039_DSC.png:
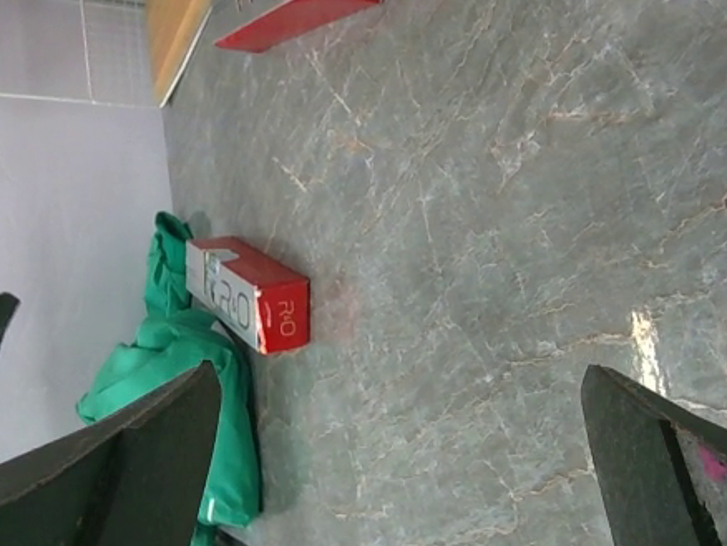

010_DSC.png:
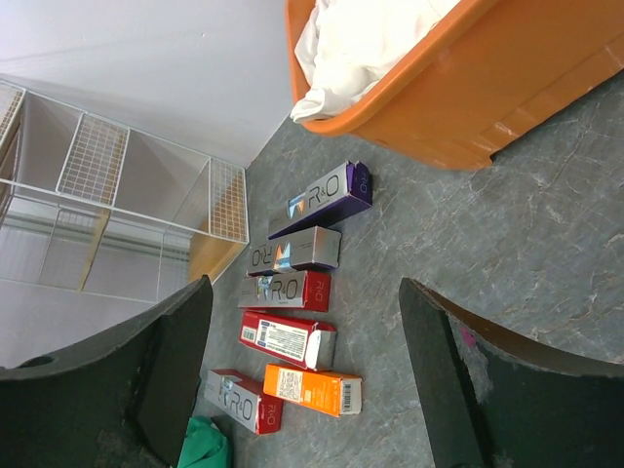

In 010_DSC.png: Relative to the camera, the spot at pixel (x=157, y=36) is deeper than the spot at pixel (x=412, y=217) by 16.2 centimeters.
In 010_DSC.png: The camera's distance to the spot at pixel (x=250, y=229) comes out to 74.6 centimeters.
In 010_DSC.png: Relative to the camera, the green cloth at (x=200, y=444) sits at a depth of 57.2 centimeters.
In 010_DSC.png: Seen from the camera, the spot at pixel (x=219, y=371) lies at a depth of 64.0 centimeters.
